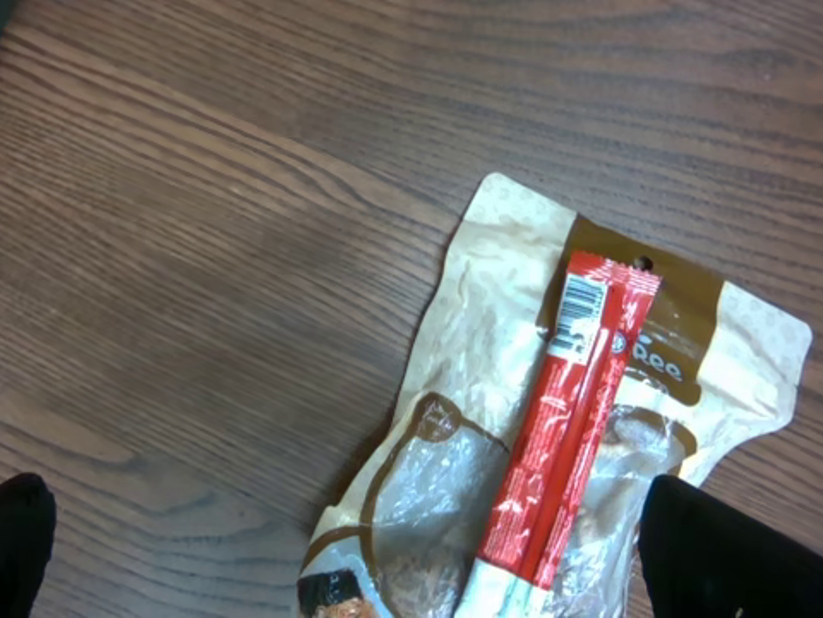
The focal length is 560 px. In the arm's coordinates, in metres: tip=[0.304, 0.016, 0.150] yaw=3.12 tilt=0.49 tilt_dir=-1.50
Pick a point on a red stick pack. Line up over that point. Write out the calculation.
Red stick pack: pixel (609, 290)
Spot straight below the gripper: (353, 396)
Offset right in the picture ~ 0.099 m
Offset up in the picture ~ 0.047 m
Picture right, in the arm's axes = (cos(yaw), sin(yaw)) = (cos(3.12), sin(3.12)) = (-1.000, 0.022)
Picture up, in the arm's axes = (-sin(yaw), cos(yaw)) = (-0.022, -1.000)
Move = offset right * picture right + offset up * picture up = 0.099 * (-1.000, 0.022) + 0.047 * (-0.022, -1.000) = (-0.100, -0.045) m
Goal = tip + move = (0.304, 0.016) + (-0.100, -0.045) = (0.204, -0.029) m
Distance to move = sqrt((-0.100)**2 + (-0.045)**2) = 0.110 m
Lined up to begin with (within 0.02 m)? 0.110 >= 0.02, so no
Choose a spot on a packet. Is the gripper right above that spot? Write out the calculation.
Packet: pixel (705, 395)
Spot straight below the gripper: (353, 396)
Offset right in the picture ~ 0.143 m
Offset up in the picture ~ 0.006 m
Picture right, in the arm's axes = (cos(yaw), sin(yaw)) = (cos(3.12), sin(3.12)) = (-1.000, 0.022)
Picture up, in the arm's axes = (-sin(yaw), cos(yaw)) = (-0.022, -1.000)
Move = offset right * picture right + offset up * picture up = 0.143 * (-1.000, 0.022) + 0.006 * (-0.022, -1.000) = (-0.143, -0.003) m
Goal = tip + move = (0.304, 0.016) + (-0.143, -0.003) = (0.161, 0.013) m
Distance to move = sqrt((-0.143)**2 + (-0.003)**2) = 0.143 m
Lined up (within 0.02 m)? 0.143 >= 0.02, so no
